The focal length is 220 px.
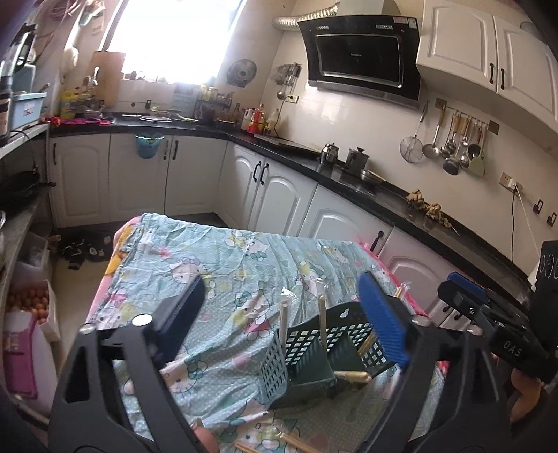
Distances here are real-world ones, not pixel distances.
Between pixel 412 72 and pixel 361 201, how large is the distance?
87.3 cm

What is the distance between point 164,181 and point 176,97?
2.619ft

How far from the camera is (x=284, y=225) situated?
1.14 meters

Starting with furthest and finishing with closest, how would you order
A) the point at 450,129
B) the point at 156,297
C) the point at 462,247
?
the point at 450,129 > the point at 462,247 > the point at 156,297

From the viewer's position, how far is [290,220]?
3.598 ft

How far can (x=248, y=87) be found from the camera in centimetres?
176.9

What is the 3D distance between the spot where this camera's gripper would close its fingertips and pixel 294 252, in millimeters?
474

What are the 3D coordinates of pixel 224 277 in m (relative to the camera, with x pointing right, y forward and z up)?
(-0.115, 0.434, -0.117)

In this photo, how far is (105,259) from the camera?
0.96m

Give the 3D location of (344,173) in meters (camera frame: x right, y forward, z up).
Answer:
(0.374, 1.167, 0.280)

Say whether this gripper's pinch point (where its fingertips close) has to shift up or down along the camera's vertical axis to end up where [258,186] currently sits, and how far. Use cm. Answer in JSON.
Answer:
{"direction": "up", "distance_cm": 24.1}

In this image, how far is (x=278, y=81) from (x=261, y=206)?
135.2 cm

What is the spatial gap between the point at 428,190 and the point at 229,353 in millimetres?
1265

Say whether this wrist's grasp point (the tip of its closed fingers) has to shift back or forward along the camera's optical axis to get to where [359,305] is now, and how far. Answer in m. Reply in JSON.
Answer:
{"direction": "forward", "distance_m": 0.114}

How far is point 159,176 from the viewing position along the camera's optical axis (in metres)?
1.21

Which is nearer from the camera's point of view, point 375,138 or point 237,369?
point 237,369

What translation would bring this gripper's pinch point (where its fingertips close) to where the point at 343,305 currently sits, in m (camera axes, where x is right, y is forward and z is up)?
(0.078, 0.105, -0.064)

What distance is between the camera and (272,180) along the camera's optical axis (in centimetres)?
115.7

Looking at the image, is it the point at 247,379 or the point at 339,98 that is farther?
the point at 339,98

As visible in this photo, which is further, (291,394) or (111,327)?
(111,327)

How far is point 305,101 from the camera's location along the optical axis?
1.58 metres

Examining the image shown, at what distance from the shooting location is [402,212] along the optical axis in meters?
0.74

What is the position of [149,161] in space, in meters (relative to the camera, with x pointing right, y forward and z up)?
(-0.793, 1.116, 0.371)

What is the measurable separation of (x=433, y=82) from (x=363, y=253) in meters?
1.05

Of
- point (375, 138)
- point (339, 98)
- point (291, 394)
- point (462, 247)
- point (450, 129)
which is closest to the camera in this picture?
point (291, 394)

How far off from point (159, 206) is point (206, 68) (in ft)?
4.19

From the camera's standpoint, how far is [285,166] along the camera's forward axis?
1074 mm
